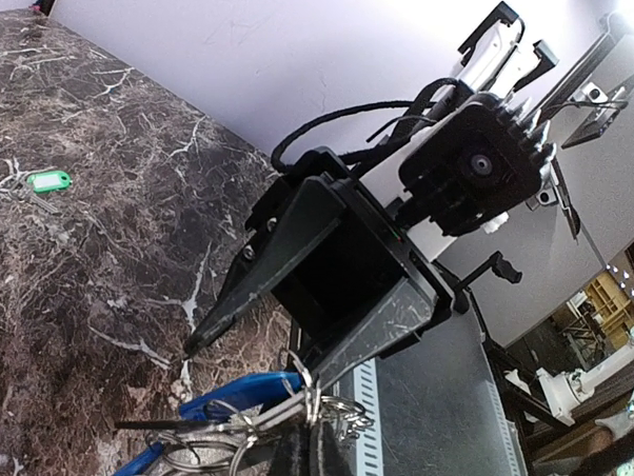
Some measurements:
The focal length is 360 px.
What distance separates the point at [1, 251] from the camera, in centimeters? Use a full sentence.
The distance between the lens and the point at [1, 251] is 20.8 centimeters.

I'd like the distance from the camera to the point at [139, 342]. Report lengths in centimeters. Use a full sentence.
The camera is separated from the point at [139, 342] by 25.3 centimeters.

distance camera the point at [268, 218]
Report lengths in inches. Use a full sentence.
From the viewpoint of this photo, the point at [268, 218] is 7.1 inches away.

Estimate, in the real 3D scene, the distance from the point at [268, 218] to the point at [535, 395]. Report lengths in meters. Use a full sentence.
The point at [535, 395] lies at a distance from the point at [268, 218] of about 0.912 meters.

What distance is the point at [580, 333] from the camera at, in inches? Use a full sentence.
In camera coordinates, the point at [580, 333] has a depth of 165.7 inches.

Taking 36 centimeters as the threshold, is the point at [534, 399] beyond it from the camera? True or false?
True.

